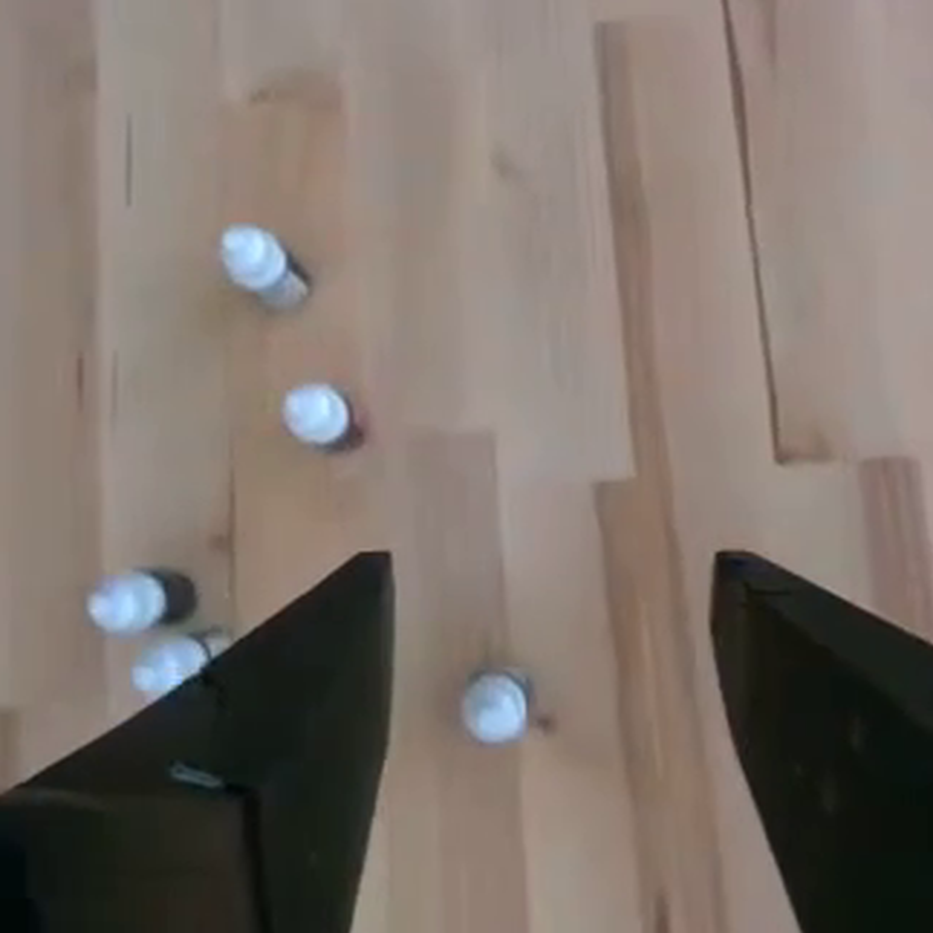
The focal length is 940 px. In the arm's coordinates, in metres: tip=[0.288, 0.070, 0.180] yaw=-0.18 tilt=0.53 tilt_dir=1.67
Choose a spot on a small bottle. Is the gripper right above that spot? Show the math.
Small bottle: at (252, 258)
Where the gripper would land: (613, 592)
Gap right in the image ~ -0.103 m
Gap up in the image ~ 0.098 m
Image right, in the arm's axes = (cos(yaw), sin(yaw)) = (cos(-0.18), sin(-0.18)) = (0.984, -0.179)
Image up, in the arm's axes = (-sin(yaw), cos(yaw)) = (0.179, 0.984)
Move = gap right * image right + gap up * image up = -0.103 * (0.984, -0.179) + 0.098 * (0.179, 0.984) = (-0.084, 0.115) m
New position = tip + move = (0.288, 0.070) + (-0.084, 0.115) = (0.204, 0.185) m
Length of the move = sqrt((-0.084)**2 + 0.115**2) = 0.142 m
Lined up (within 0.02 m)? 0.142 >= 0.02, so no
